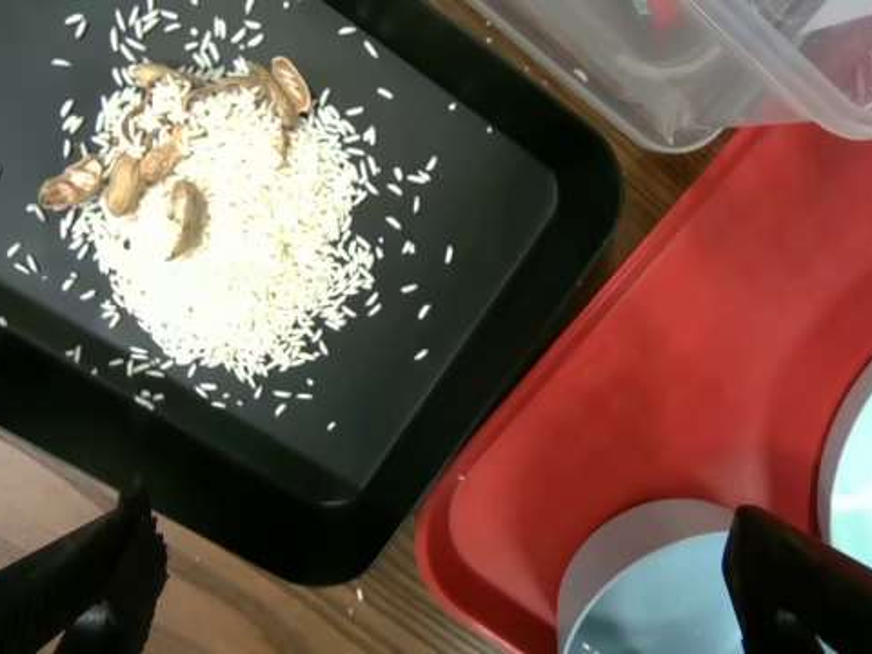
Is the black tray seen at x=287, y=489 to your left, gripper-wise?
Yes.
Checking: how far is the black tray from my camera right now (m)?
0.243
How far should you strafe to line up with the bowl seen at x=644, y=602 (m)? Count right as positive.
0.091
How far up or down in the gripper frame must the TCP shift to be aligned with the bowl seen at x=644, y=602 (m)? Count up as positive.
-0.156
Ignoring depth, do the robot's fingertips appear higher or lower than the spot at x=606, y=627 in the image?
Higher.
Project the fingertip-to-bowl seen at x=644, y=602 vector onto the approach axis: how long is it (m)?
0.114
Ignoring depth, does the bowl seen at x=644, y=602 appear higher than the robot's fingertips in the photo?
No.
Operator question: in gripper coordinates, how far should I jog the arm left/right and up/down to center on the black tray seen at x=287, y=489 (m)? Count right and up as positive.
[-0.064, -0.094]
